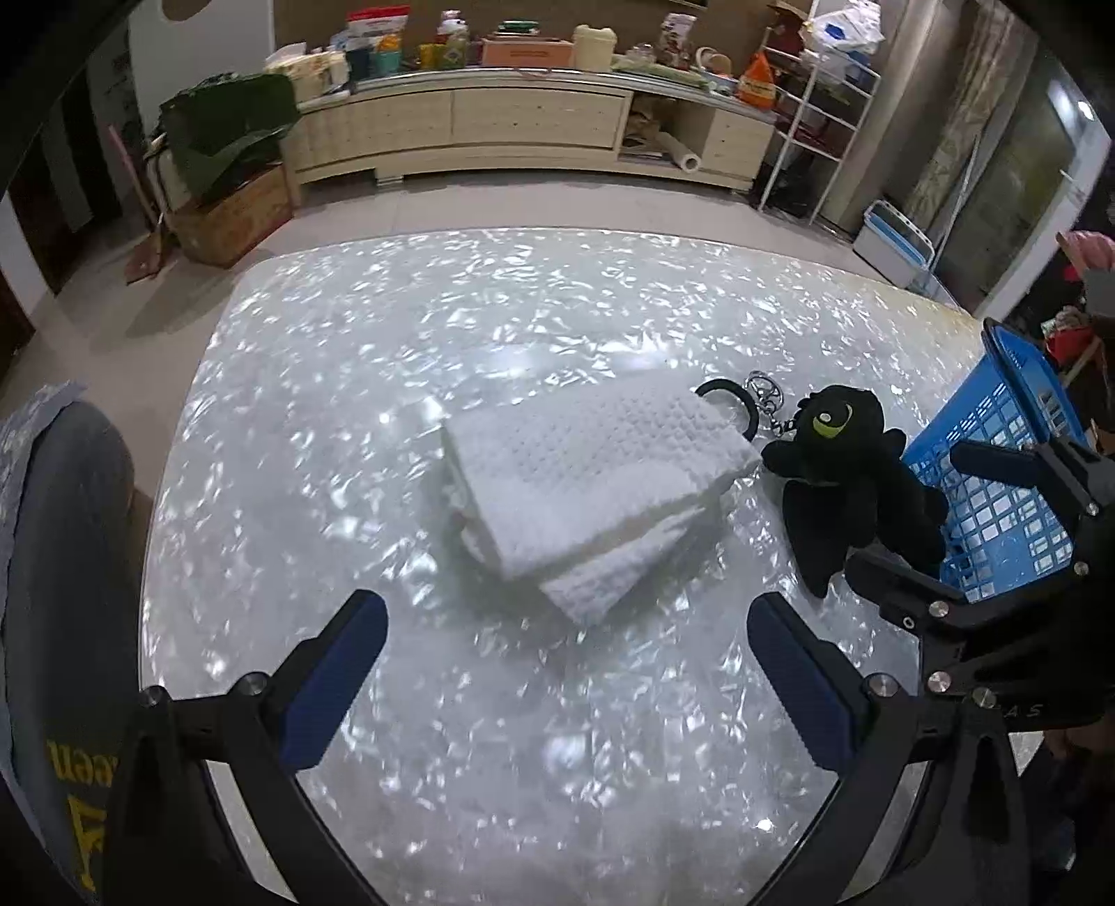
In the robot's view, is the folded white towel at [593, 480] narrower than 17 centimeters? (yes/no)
yes
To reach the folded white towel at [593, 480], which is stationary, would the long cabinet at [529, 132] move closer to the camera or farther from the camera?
closer
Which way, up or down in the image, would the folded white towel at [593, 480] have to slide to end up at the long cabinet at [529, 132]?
up
